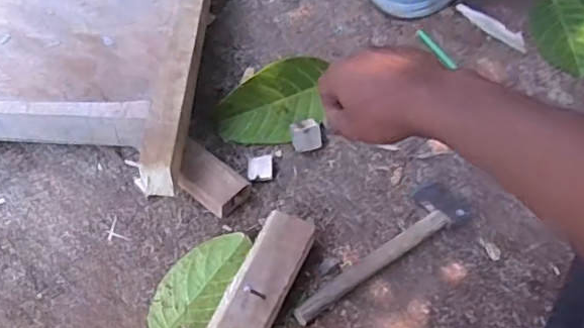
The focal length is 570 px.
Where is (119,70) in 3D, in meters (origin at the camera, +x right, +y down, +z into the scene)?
(-0.243, -0.130, 0.807)

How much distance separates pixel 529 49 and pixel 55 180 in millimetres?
739

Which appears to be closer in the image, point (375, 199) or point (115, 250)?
point (115, 250)

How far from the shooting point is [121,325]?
2.082 ft

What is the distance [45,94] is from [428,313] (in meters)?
0.57

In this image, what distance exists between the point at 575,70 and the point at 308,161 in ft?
1.41

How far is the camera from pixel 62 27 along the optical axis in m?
0.86

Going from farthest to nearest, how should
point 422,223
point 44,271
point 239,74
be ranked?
point 239,74, point 422,223, point 44,271

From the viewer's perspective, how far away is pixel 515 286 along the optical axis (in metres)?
0.70

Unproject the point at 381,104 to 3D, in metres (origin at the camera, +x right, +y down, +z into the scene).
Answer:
(0.065, -0.043, 0.440)

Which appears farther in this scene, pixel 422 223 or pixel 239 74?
pixel 239 74

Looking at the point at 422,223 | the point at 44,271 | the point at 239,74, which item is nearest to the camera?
the point at 44,271

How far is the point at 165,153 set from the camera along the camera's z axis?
0.65 m

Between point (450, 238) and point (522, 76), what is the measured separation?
319mm

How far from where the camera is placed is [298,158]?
2.608 feet

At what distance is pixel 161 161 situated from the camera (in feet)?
2.13

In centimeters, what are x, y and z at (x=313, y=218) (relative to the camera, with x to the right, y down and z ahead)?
(2.7, 7.2, 74.4)

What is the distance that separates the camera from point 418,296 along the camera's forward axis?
0.69 metres

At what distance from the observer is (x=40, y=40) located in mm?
836

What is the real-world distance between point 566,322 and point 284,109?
0.45 m

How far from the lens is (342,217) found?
748 mm

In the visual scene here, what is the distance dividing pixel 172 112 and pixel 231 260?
0.635 feet

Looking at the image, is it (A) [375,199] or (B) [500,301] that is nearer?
(B) [500,301]
